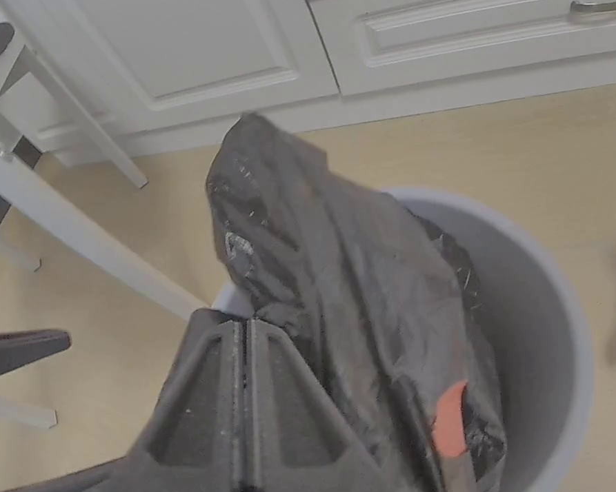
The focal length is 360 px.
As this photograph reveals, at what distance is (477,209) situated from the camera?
8.81 inches

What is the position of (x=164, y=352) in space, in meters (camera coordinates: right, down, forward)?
(-0.205, 0.167, 0.512)

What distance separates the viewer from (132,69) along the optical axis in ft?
1.651

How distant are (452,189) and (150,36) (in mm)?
506

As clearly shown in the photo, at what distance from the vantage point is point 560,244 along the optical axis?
1.374ft

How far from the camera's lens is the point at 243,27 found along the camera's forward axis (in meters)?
0.425

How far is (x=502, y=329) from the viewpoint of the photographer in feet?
0.848

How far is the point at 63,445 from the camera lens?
47.3 cm

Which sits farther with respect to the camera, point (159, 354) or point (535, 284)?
point (159, 354)

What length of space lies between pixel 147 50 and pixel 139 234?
1.135ft

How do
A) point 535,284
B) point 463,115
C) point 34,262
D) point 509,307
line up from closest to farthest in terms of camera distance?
point 535,284, point 509,307, point 463,115, point 34,262

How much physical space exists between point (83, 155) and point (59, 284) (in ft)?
1.147

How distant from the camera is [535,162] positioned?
47.3 centimetres

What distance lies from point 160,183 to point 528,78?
2.287 ft

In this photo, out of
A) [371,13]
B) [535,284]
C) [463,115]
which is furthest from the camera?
[463,115]

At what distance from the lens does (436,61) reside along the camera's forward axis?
459mm

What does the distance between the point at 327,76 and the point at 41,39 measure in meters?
0.509

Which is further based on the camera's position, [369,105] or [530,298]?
[369,105]

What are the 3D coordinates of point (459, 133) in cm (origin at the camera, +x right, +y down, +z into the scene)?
(24.3, -16.5, 53.5)

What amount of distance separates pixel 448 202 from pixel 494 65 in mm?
362

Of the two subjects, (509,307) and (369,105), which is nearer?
(509,307)

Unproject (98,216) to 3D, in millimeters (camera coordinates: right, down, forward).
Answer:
(-455, -47, 703)

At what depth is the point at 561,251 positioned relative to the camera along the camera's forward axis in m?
0.416
